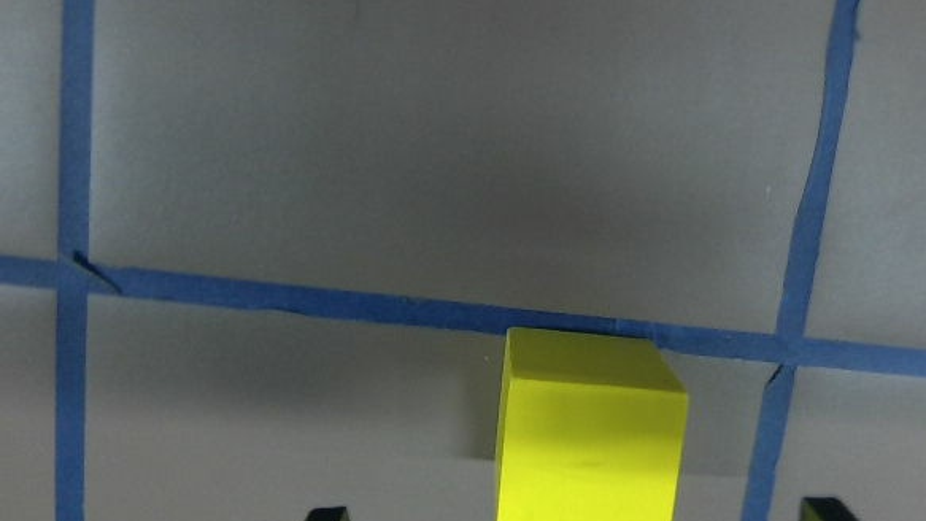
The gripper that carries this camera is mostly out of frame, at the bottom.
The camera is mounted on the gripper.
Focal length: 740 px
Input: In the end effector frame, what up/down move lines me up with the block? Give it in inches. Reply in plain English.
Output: It's 0.5 inches up.
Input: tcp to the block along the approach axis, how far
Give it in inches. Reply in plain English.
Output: 1.6 inches more.
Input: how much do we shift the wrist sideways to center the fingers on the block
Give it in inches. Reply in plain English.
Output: Close to 0.4 inches to the right.
